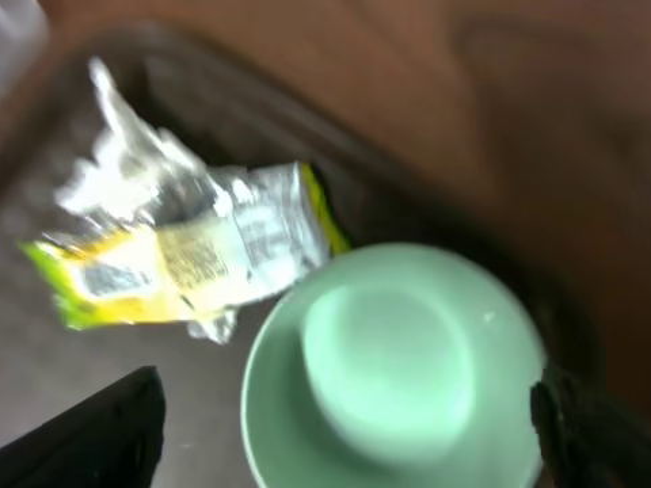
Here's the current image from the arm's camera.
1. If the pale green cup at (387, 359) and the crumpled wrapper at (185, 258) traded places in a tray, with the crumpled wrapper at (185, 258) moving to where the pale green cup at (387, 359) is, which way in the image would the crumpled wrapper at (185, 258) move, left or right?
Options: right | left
right
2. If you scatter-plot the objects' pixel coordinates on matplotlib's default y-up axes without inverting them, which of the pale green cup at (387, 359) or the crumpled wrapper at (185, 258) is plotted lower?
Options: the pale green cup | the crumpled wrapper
the crumpled wrapper
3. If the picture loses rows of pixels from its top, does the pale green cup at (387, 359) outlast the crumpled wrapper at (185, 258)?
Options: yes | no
yes
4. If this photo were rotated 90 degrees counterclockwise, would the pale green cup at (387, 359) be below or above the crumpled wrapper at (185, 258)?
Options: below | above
above
